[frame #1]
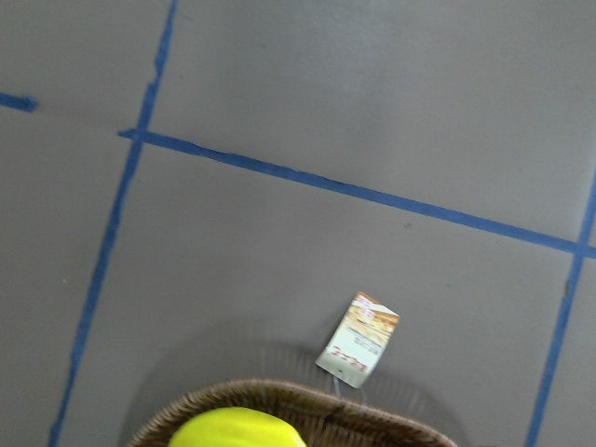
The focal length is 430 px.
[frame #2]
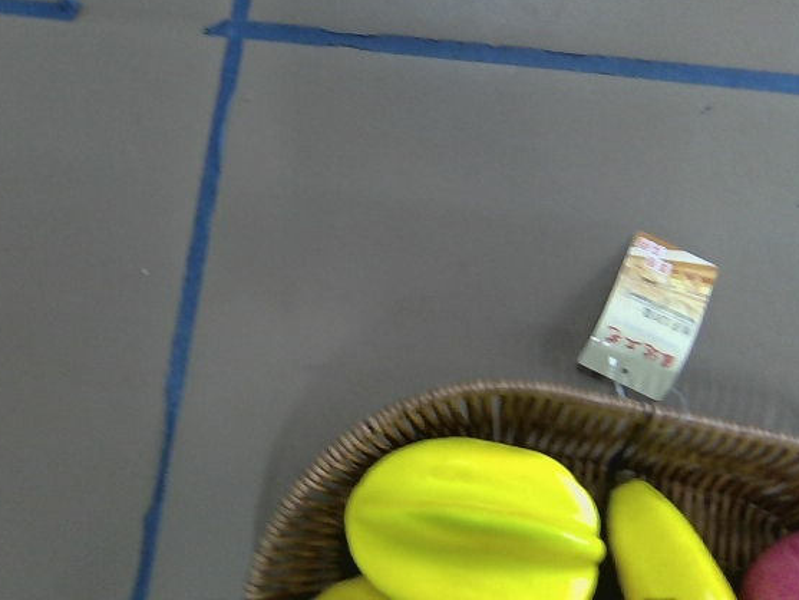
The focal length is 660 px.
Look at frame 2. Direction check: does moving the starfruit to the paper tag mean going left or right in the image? right
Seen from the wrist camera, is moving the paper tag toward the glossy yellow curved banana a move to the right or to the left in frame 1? left
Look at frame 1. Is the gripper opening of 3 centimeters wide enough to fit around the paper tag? No
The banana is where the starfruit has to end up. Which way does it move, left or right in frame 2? right
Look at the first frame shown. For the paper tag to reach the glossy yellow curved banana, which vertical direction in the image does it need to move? down
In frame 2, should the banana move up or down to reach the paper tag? up
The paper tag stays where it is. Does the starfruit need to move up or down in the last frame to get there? up
